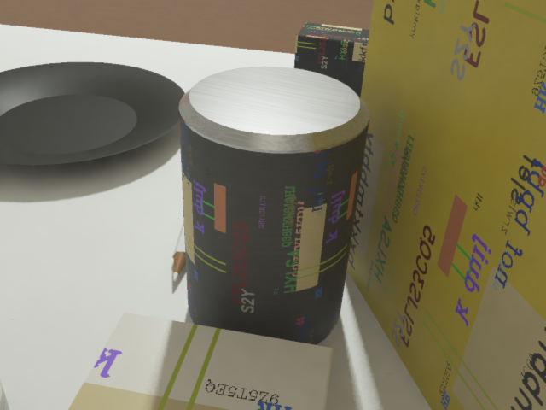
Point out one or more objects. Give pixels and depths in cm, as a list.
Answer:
- can [270,199]: 20.6 cm

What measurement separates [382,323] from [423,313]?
42mm

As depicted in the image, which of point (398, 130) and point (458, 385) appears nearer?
point (458, 385)

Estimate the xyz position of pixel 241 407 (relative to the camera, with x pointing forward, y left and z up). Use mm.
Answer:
(202, 11, -71)

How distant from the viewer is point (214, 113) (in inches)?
8.21

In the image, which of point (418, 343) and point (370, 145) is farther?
point (370, 145)

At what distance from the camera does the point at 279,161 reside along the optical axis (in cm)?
19.8

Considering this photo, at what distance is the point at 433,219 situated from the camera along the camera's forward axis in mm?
218

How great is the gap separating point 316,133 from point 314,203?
2.7 centimetres

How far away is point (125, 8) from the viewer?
3.65 metres

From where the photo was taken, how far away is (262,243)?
0.22 m

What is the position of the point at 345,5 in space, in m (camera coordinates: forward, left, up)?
(3.953, -0.498, 1.361)

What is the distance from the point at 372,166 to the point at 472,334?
9.1 cm

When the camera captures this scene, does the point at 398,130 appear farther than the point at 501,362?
Yes

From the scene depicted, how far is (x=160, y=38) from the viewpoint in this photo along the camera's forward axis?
10.414 feet

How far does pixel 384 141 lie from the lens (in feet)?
0.82

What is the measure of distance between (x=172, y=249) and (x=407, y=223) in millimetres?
138

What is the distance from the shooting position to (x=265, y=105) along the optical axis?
0.22 meters
